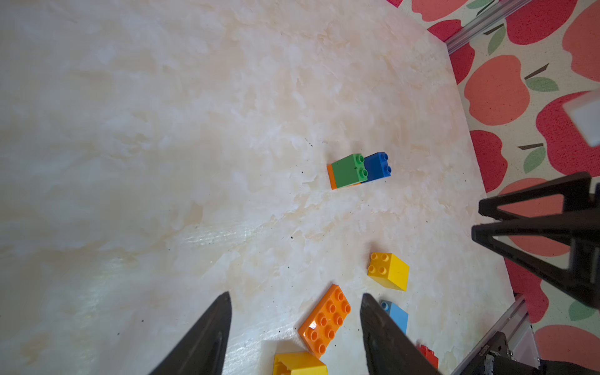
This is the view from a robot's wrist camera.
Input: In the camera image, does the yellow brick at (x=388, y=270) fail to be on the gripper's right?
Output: No.
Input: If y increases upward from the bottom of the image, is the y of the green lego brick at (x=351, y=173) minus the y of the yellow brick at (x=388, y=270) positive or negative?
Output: Positive.
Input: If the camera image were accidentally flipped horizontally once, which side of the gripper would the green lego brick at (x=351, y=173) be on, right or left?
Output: Left.
